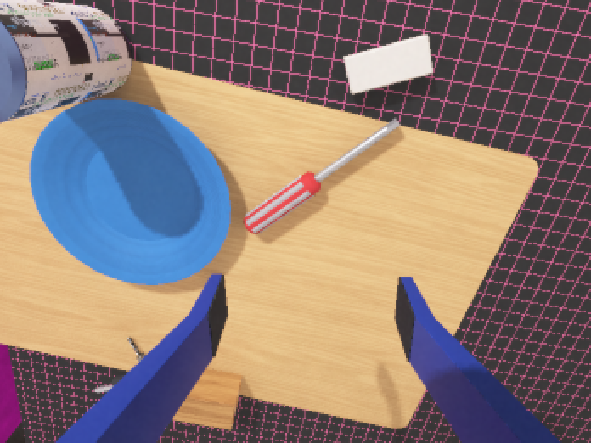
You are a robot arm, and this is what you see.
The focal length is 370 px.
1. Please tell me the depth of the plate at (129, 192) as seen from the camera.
34.2 cm
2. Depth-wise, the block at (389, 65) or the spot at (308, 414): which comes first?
the block at (389, 65)
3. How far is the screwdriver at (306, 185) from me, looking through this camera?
30.9 cm
